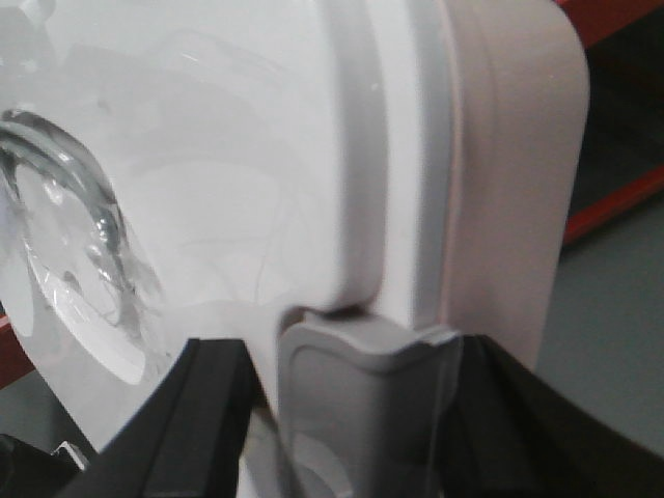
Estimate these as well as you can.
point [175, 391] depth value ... 8.9 cm.
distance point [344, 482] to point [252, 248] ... 5.1 cm.
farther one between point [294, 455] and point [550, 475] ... Point [294, 455].
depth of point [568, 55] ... 8.9 cm.
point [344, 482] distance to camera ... 10.2 cm.
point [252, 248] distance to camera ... 11.0 cm.
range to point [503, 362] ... 9.3 cm.
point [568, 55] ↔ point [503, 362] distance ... 5.5 cm.
